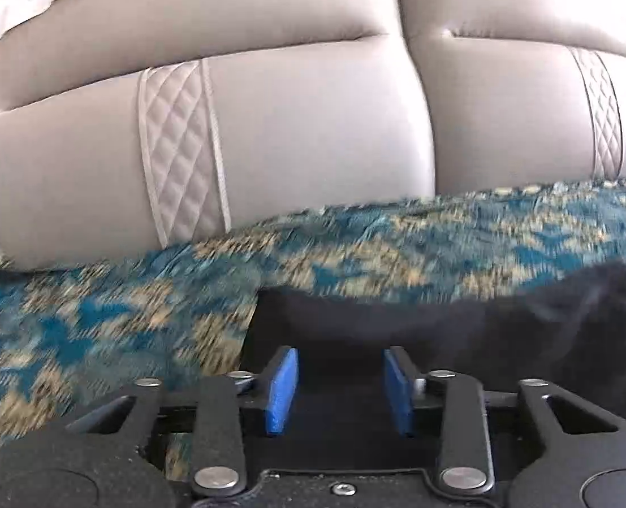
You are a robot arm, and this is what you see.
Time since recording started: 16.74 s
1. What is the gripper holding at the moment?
Nothing, it's open and empty
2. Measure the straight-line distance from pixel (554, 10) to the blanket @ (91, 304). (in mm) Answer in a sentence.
I get 799 mm.
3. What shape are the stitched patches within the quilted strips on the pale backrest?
They are diamond-shaped.
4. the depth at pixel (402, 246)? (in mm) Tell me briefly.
Close to 416 mm.
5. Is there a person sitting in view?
No, nobody can be seen in the photo.
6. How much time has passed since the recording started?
16.74 seconds have passed since the recording started.
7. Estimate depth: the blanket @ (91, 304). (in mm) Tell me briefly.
Maybe 358 mm.
